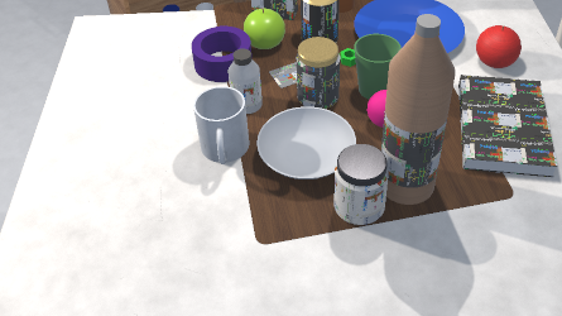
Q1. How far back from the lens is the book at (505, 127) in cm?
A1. 104.7

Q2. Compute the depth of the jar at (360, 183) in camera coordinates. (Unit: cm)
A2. 89.0

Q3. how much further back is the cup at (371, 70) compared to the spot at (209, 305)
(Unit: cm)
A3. 19.4

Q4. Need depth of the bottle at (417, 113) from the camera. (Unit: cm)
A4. 83.9

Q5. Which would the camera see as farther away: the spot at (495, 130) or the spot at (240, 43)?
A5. spot at (240, 43)

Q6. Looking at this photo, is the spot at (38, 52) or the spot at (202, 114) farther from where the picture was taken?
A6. spot at (38, 52)

